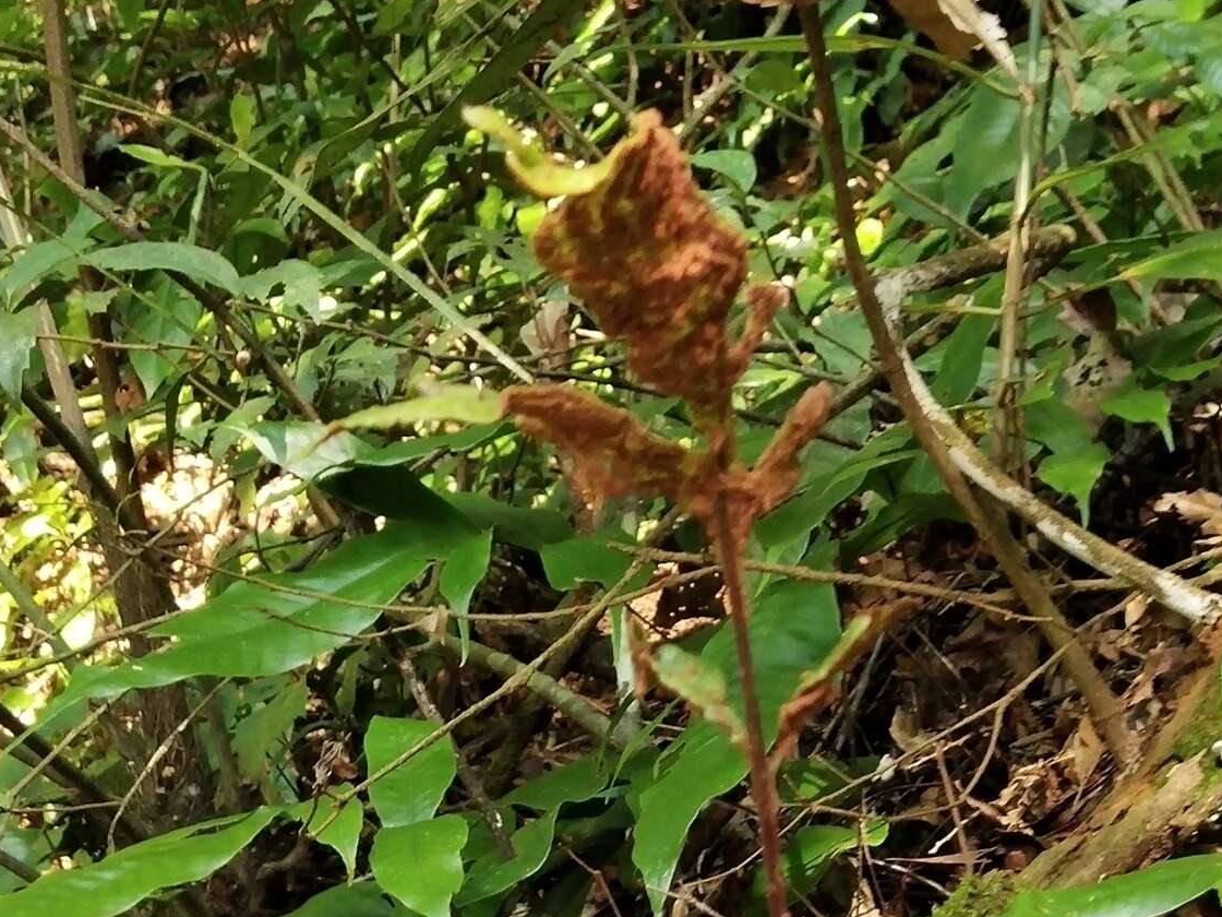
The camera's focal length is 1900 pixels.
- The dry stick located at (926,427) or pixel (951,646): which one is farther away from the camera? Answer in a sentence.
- Of the dry stick located at (926,427) and pixel (951,646), the camera is farther from pixel (951,646).
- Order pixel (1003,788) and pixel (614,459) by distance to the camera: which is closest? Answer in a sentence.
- Of pixel (614,459) and pixel (1003,788), the one nearer the lens is pixel (614,459).
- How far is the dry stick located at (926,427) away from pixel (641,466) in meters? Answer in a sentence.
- As the crow flies, the dry stick located at (926,427) to pixel (641,466) is 0.578 m.
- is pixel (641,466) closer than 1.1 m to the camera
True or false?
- True.
